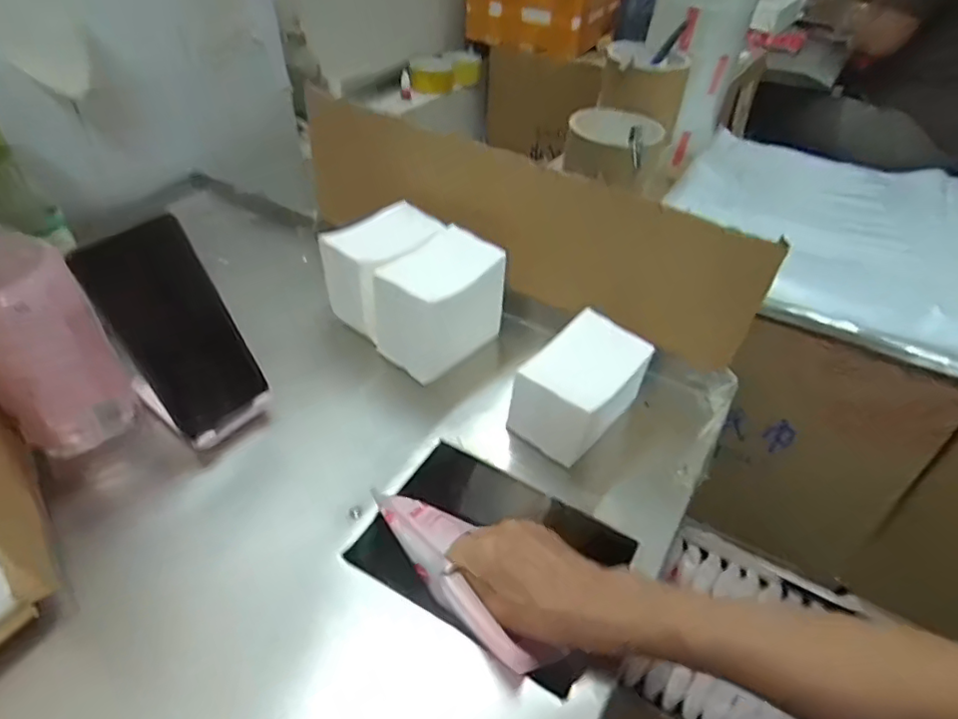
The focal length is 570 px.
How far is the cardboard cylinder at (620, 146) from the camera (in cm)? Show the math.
Opposite edges: (567, 127), (664, 147)
Real span ≈ 10.8 cm
Span in the image = √((664 − 567)² + (147 − 127)²) = 99 px
Depth = focal length × real span / span in the image = 570 × 10.8 / 99 = 62.2 cm
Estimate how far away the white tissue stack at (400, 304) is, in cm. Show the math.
Opposite edges: (326, 287), (505, 287)
Real span ≈ 17.1 cm
Span in the image = 505 − 326 = 179 px
Depth = focal length × real span / span in the image = 570 × 17.1 / 179 = 54.5 cm
